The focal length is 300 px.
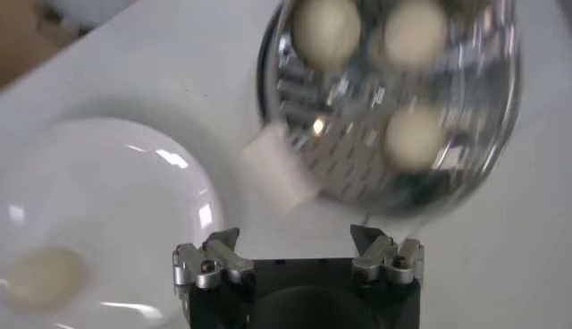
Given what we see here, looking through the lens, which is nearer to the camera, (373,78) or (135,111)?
(373,78)

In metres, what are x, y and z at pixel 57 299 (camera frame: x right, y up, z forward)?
(-0.335, -0.189, 0.425)

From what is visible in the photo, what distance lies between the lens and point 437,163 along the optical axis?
1.187 feet

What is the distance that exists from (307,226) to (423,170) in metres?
0.230

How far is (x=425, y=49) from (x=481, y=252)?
19.14 inches

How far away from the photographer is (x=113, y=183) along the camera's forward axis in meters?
0.429

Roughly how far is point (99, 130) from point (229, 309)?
380 mm

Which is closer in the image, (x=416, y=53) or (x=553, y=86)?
(x=416, y=53)

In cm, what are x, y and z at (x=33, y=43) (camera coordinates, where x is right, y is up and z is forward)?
(-85.7, 41.7, 98.6)

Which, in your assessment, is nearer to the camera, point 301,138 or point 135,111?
point 301,138

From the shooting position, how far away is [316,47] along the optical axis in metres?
0.322

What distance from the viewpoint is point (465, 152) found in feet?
1.189

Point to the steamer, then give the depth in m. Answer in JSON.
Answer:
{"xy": [500, 116], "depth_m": 0.351}

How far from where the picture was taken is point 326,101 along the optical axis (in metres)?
0.349

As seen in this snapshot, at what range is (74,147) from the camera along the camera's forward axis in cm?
40.6

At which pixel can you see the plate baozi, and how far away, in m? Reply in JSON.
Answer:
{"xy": [45, 272], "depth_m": 0.407}

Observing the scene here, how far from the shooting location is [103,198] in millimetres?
428

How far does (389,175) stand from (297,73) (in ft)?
0.554

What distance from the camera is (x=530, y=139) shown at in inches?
24.07
